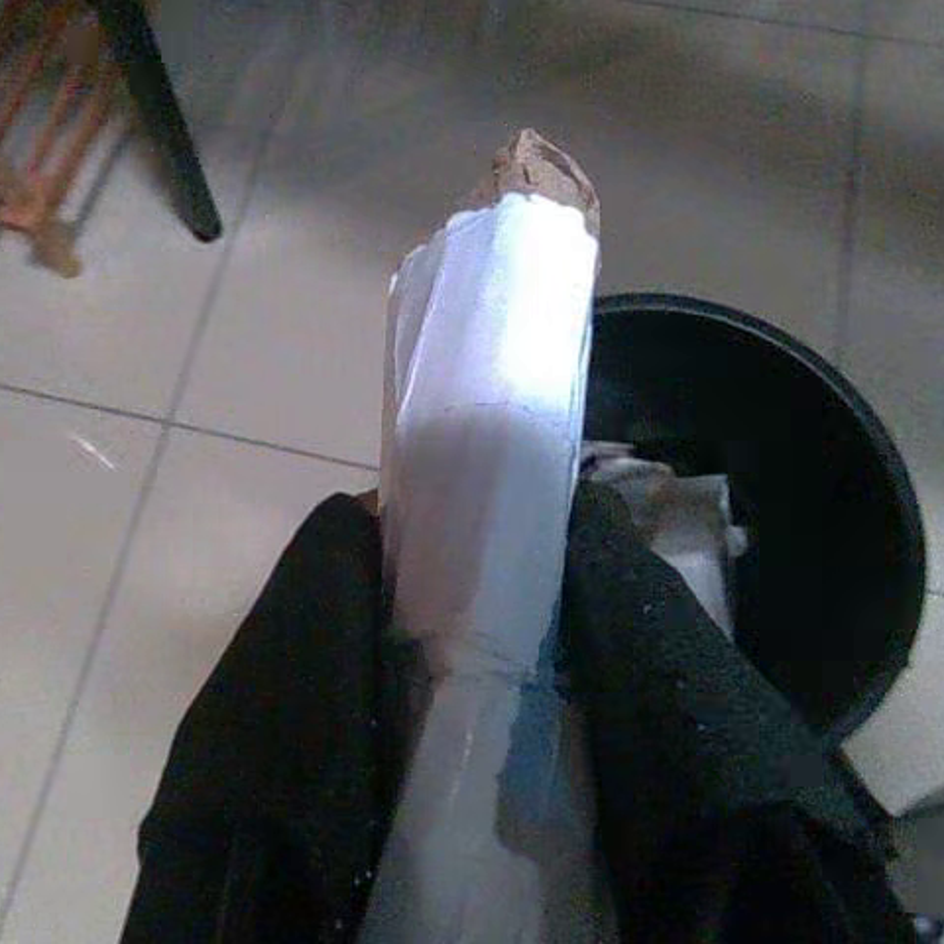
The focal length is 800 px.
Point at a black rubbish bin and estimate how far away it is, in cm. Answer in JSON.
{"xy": [842, 510], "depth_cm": 43.2}
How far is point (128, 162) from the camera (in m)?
0.737
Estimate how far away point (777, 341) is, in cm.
41.9
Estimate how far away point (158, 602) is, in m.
0.635
